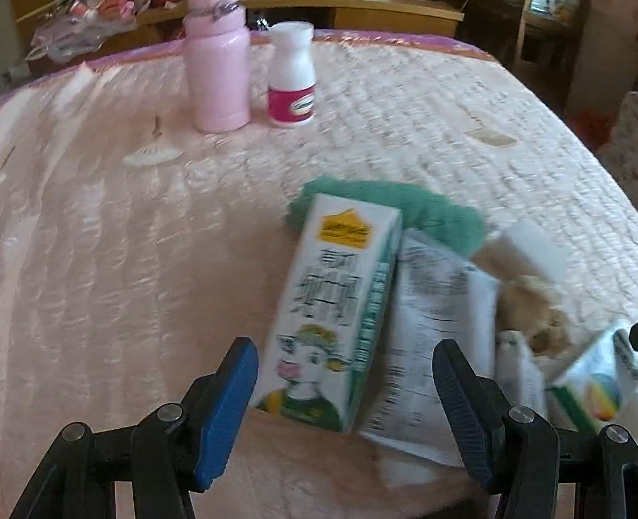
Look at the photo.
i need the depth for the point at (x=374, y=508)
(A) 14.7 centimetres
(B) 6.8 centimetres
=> (A)
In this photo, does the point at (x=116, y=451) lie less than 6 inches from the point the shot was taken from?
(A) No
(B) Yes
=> (B)
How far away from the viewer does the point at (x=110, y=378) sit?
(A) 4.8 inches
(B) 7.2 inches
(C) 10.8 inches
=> (B)
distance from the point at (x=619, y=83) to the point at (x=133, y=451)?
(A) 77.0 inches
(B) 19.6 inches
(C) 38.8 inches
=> (A)
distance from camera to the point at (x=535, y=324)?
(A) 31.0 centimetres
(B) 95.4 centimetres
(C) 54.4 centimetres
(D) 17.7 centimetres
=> (D)
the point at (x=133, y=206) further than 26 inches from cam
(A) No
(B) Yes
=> (A)
